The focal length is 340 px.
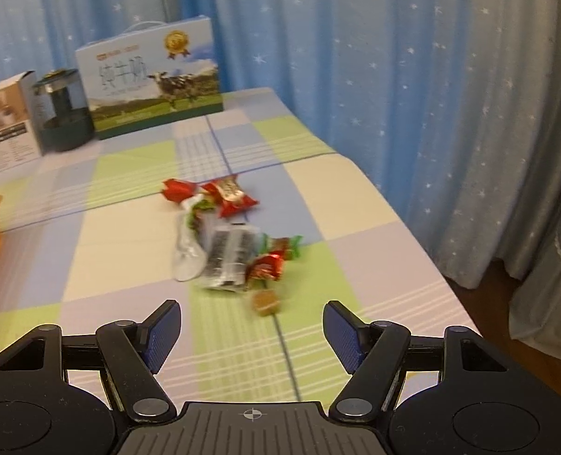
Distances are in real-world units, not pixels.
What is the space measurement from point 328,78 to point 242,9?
0.285 m

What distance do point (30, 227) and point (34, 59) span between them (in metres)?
0.706

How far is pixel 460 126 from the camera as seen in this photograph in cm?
93.8

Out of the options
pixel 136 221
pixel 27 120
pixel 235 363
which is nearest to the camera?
pixel 235 363

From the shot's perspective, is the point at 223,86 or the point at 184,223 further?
the point at 223,86

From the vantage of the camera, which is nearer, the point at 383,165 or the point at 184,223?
the point at 184,223

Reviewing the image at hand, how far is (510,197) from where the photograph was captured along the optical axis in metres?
0.932

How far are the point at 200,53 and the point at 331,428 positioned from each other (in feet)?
2.260

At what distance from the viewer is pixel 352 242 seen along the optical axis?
371 millimetres

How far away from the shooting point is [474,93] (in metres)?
0.853

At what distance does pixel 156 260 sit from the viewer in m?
0.366

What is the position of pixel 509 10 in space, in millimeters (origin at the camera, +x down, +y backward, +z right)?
(-573, -644, 631)

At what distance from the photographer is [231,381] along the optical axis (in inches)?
10.03

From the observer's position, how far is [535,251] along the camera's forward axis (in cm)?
110.6

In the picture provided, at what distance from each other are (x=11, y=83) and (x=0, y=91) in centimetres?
3.0

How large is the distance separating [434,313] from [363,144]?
73.2 centimetres

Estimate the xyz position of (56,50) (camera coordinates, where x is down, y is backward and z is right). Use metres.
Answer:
(-0.516, -0.755, -0.635)

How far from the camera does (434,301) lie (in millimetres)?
301

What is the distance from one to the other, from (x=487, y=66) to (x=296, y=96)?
1.862 ft

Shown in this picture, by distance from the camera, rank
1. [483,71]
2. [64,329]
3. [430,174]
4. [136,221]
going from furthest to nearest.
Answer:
[430,174], [483,71], [136,221], [64,329]

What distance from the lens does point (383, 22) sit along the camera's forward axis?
2.383 feet

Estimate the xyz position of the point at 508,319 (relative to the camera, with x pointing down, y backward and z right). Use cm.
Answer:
(35.5, -110.5, 89.2)

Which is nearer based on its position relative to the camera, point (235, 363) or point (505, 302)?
point (235, 363)
